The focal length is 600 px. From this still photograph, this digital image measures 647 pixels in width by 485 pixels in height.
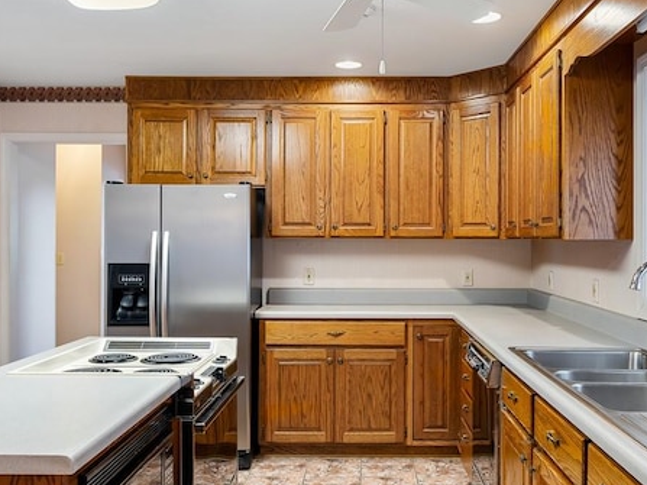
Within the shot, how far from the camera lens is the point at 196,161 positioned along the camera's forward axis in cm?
405

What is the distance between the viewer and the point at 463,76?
385 centimetres

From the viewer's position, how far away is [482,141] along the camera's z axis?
12.4 feet

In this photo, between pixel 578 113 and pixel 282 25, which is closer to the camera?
pixel 578 113

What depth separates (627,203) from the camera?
2503 mm

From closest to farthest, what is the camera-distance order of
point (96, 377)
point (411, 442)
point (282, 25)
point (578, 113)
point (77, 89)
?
point (96, 377), point (578, 113), point (282, 25), point (411, 442), point (77, 89)

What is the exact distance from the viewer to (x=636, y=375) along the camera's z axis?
1966mm

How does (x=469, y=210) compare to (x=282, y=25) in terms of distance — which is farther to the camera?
(x=469, y=210)

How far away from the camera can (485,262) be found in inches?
166

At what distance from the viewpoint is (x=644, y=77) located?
242 centimetres

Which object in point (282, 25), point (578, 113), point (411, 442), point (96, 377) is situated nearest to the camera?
point (96, 377)

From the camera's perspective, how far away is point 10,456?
3.90 feet

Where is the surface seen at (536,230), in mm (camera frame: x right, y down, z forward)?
(1082, -59, 2991)

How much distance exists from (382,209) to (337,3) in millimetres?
1498

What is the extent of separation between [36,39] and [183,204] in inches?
45.0

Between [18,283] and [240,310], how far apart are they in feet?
6.82

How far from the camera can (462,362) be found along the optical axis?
344cm

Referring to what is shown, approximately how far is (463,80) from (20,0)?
246cm

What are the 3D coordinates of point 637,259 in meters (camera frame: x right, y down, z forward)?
(1.33, 0.07, 2.44)

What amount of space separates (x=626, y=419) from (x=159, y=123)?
3447mm

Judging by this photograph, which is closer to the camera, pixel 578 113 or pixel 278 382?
pixel 578 113

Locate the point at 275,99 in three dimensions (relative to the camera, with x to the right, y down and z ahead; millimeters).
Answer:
(-305, -937, 4028)

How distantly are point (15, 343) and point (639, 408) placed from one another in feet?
14.2
